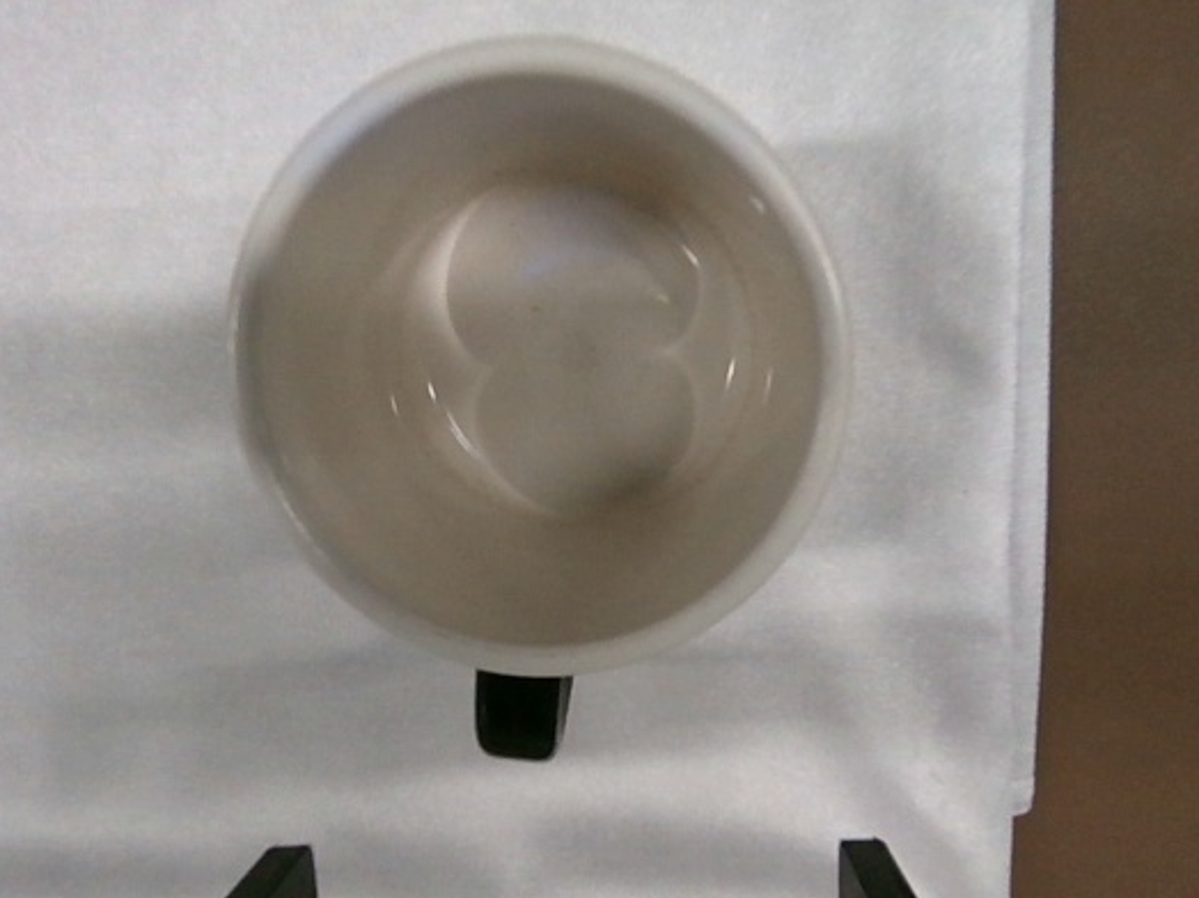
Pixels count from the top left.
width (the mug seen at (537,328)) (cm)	13.0
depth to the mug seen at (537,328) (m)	0.213
